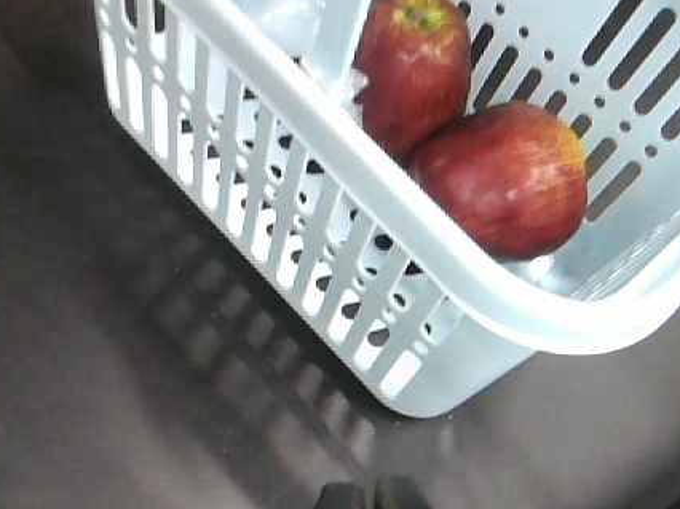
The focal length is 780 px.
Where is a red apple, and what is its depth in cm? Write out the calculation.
Position in the image: (412, 58)
Edge pixels: (366, 73), (470, 73)
Apparent span = 470 - 366 = 104 px
Real span ≈ 4.7 cm
Distance from the camera = focal length × real span / apparent span = 780 × 4.7 / 104 = 35.2 cm
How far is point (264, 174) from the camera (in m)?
0.292
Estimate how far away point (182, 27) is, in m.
0.270
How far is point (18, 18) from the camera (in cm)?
39.4
